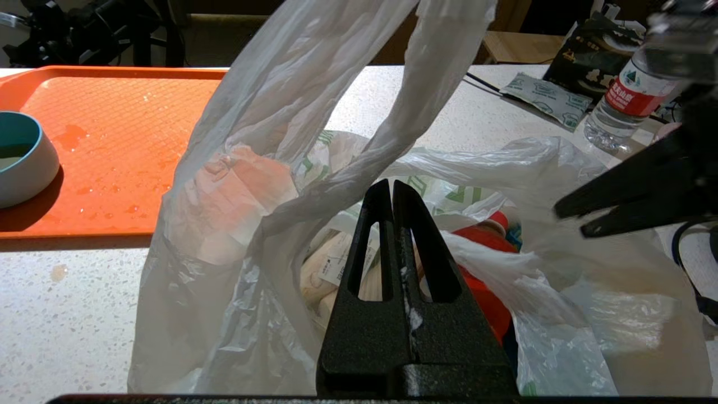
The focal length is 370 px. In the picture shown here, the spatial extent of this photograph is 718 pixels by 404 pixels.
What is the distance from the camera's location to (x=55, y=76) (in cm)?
52.6

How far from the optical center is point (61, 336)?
31.2 cm

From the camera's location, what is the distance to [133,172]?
17.01 inches

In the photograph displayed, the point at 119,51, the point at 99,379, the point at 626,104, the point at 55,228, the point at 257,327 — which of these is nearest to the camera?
the point at 257,327

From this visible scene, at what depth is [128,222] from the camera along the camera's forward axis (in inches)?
15.30

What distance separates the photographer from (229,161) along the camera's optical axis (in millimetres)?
201

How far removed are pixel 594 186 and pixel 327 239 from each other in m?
0.193

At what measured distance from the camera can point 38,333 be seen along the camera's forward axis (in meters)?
0.312

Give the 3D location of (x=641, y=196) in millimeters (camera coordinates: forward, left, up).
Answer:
(216, -171, 6)

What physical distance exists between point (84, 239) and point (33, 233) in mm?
48

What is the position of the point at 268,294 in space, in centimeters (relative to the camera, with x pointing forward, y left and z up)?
(17.1, 4.3, -4.2)

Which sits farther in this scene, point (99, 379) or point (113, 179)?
point (113, 179)

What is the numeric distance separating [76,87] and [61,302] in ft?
1.141

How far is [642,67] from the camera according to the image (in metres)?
0.466

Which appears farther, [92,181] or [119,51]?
[119,51]

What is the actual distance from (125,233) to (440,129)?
1.409 ft

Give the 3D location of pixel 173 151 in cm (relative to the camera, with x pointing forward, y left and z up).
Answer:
(45.9, 23.7, 6.9)

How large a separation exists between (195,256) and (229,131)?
0.229 ft

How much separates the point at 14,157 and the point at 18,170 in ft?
0.290

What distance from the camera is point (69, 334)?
314 mm

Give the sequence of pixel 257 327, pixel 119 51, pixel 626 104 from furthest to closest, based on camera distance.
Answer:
pixel 119 51 > pixel 626 104 > pixel 257 327

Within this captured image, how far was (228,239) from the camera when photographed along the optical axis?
0.641ft

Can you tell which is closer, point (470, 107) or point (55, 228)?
point (55, 228)
